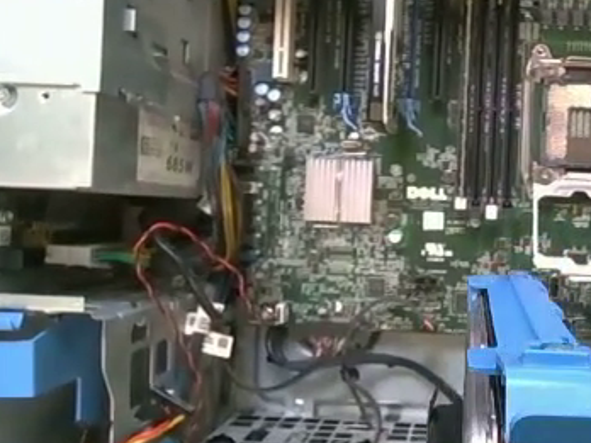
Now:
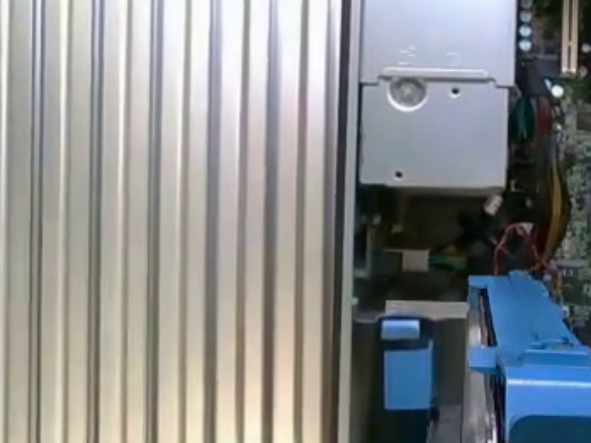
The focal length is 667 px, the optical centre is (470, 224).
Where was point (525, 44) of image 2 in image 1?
[243, 50]
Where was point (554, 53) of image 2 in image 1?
[271, 58]
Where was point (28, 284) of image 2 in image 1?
out of view
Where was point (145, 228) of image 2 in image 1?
out of view
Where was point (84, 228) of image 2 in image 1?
out of view
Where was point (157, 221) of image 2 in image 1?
out of view
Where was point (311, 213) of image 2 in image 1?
hidden
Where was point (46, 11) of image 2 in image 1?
out of view
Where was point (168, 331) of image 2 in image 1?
out of view
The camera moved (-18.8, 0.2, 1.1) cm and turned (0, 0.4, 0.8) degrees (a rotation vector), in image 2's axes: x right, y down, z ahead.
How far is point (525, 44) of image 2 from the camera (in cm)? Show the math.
In image 1: (243, 50)
Lens distortion: small
With the camera's turn undone = (243, 50) rotated by (0, -0.4, -0.8) degrees = (235, 53)
Parallax in x = 235 - 525 = -290 px
Pixels from centre = 235 - 470 = -235 px
Depth = (focal length * move right - pixels from centre * move ahead) / parallax = (667 * (-18.8) - (-235) * 1.1) / (-290) = (-12539.6 - (-258.5)) / (-290) = -12281.1 / (-290) = 42.3 cm
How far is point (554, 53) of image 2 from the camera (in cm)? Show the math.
In image 1: (271, 58)
Lens distortion: small
With the camera's turn undone = (271, 58) rotated by (0, -0.4, -0.8) degrees = (264, 60)
Parallax in x = 264 - 554 = -290 px
Pixels from centre = 264 - 470 = -206 px
Depth = (focal length * move right - pixels from centre * move ahead) / parallax = (667 * (-18.8) - (-206) * 1.1) / (-290) = (-12539.6 - (-226.6)) / (-290) = -12313 / (-290) = 42.5 cm
